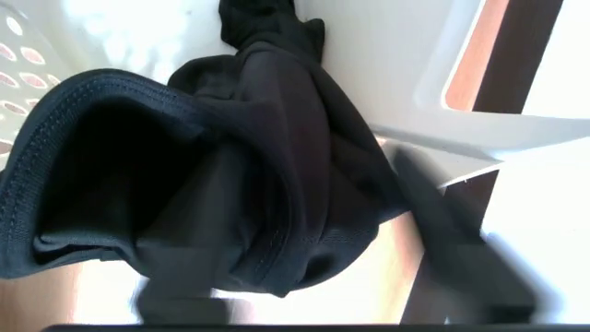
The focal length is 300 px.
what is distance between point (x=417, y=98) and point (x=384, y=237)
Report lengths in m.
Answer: 0.442
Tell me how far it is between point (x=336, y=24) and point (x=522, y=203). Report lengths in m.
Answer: 0.375
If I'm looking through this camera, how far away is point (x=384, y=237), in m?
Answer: 0.573
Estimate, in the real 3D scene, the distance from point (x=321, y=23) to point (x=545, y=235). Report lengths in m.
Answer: 0.408
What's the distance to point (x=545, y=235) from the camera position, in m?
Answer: 0.400
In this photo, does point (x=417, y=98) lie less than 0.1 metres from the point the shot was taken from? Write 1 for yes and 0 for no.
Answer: 0
